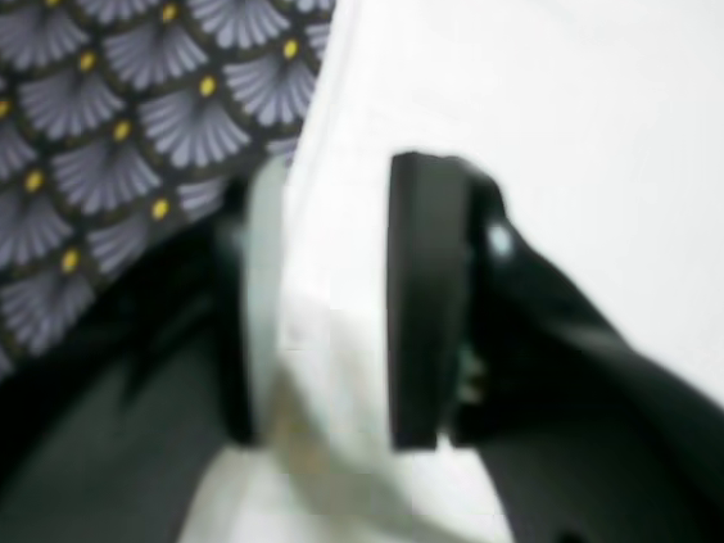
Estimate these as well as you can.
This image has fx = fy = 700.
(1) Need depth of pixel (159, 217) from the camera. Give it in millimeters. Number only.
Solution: 195
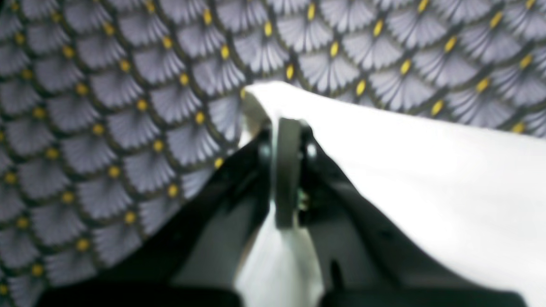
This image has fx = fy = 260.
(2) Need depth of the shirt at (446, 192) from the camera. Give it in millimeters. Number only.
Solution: 121
